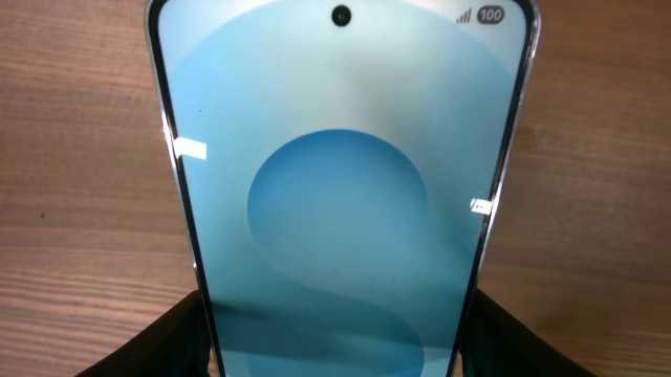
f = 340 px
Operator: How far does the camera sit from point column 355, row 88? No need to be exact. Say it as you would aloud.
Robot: seven centimetres
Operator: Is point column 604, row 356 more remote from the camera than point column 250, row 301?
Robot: yes
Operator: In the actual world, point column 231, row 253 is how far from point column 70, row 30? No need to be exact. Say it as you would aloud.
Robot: twenty centimetres
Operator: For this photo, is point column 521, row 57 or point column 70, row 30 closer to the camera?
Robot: point column 521, row 57
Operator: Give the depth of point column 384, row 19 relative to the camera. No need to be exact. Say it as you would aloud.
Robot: six centimetres
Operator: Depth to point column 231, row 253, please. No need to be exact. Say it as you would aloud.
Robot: eight centimetres
